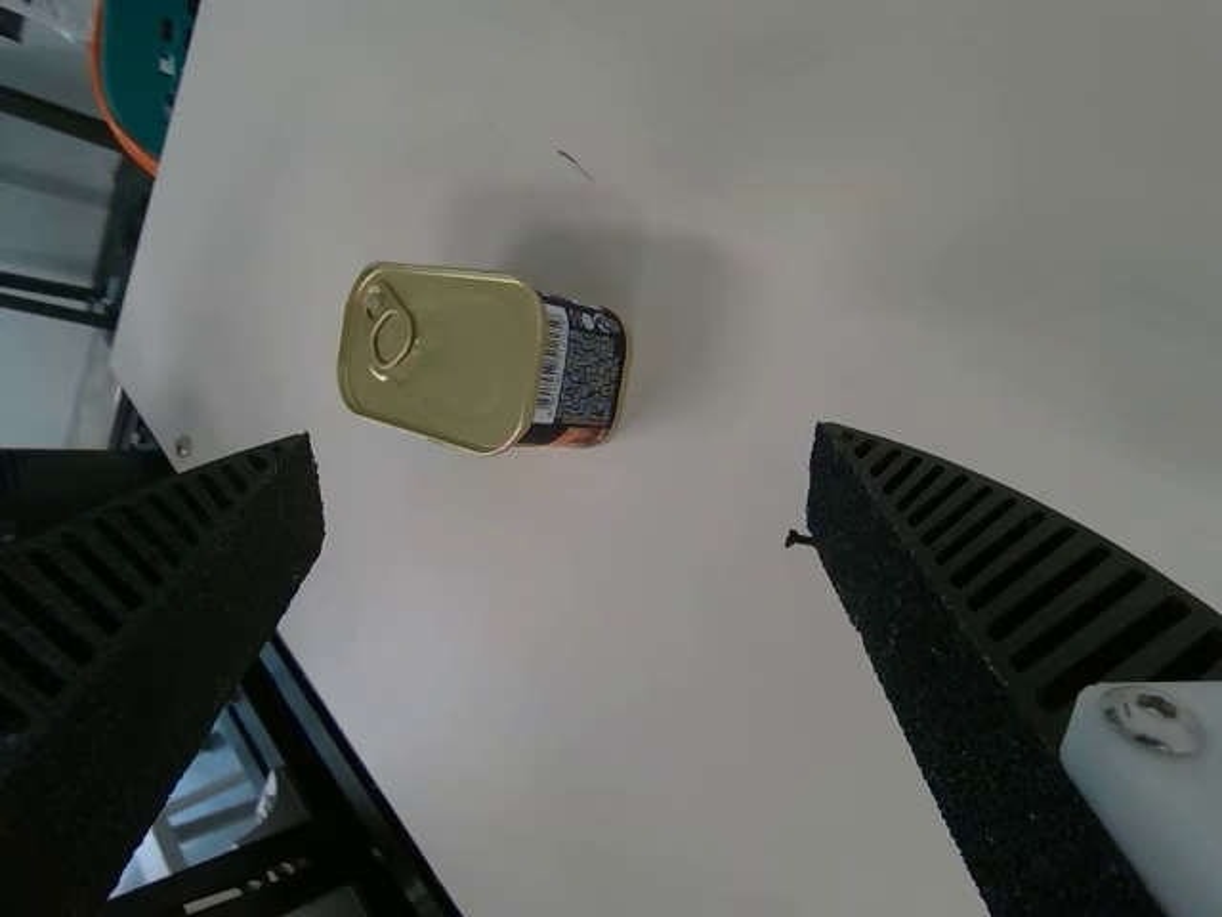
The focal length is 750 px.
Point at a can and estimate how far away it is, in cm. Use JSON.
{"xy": [472, 362], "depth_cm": 24.2}
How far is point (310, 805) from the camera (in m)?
0.399
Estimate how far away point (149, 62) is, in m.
0.684
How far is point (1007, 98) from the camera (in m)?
0.190
